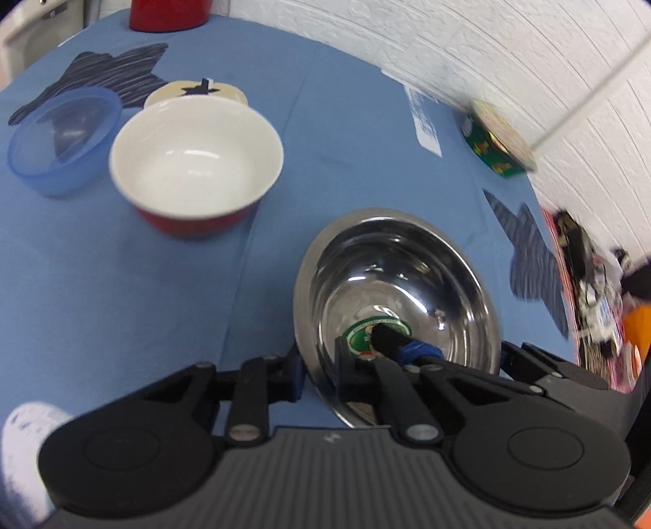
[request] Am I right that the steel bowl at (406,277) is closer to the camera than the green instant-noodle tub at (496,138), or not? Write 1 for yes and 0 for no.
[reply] 1
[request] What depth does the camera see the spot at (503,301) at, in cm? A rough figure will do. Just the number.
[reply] 30
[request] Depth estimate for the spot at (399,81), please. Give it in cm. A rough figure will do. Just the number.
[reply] 44
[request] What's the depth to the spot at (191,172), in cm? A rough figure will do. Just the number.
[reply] 19
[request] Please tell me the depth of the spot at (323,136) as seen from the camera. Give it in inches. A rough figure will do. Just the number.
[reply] 11
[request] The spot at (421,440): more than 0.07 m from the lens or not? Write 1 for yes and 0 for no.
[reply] 0
